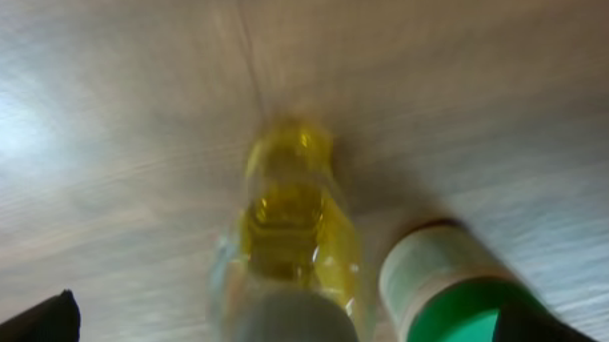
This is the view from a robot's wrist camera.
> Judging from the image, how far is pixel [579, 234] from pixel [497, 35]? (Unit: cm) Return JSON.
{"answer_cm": 12.5}
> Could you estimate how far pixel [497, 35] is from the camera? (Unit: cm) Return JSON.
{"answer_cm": 21.8}
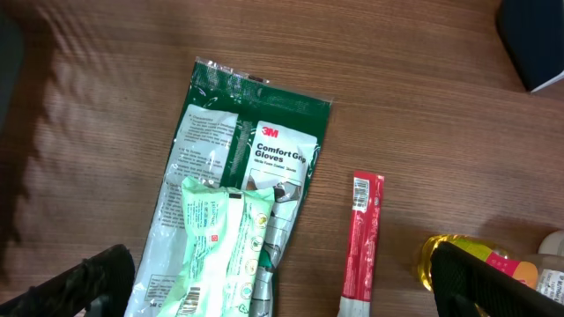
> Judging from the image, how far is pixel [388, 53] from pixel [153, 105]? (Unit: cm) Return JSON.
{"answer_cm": 25.4}
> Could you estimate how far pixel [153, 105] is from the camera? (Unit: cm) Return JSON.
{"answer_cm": 27.9}
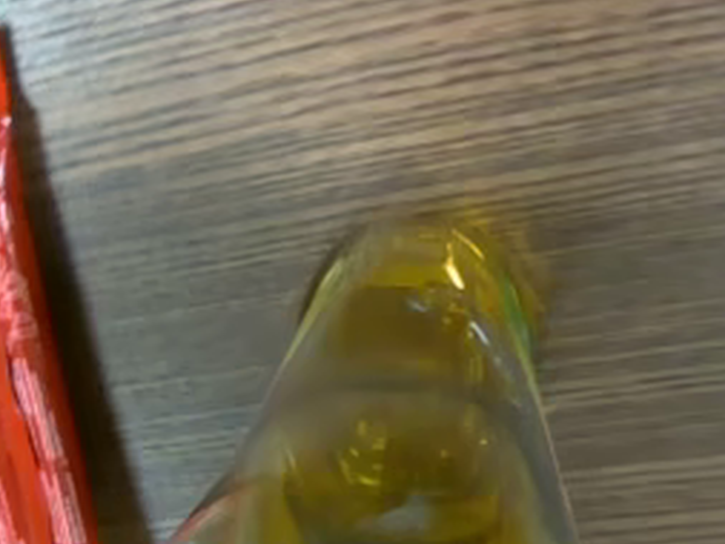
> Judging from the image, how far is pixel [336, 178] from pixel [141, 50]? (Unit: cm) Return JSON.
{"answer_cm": 4.6}
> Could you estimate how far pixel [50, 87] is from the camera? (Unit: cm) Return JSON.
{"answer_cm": 18.6}
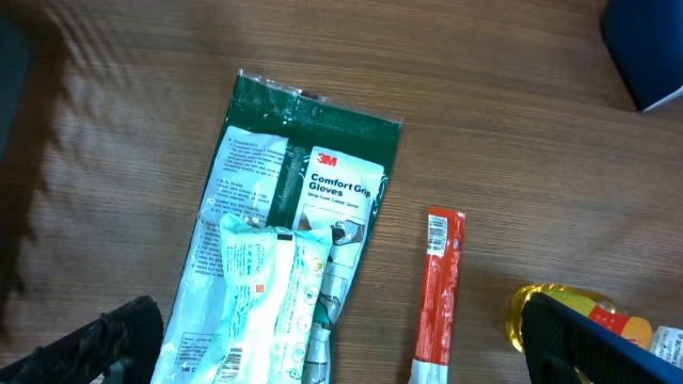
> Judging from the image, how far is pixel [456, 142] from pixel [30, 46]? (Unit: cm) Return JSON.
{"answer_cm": 35.6}
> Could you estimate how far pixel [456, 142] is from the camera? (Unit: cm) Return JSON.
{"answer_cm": 30.5}
